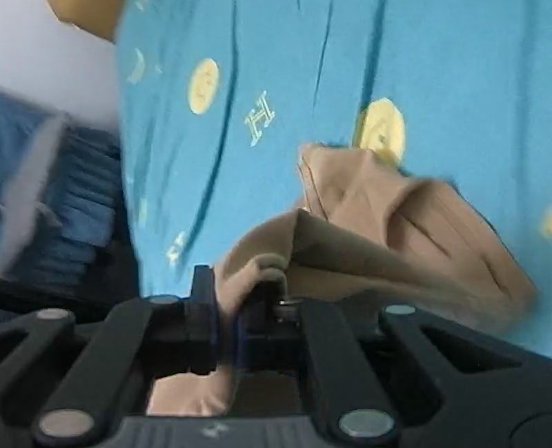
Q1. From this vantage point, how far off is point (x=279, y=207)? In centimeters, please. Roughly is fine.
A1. approx. 46 cm

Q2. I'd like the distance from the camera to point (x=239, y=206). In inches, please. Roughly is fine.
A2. approx. 20 in

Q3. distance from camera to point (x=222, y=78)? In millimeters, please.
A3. approx. 620 mm

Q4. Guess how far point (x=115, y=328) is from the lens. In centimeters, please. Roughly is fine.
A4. approx. 9 cm

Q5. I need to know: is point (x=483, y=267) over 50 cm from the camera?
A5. nope

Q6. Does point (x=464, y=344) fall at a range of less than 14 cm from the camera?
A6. yep

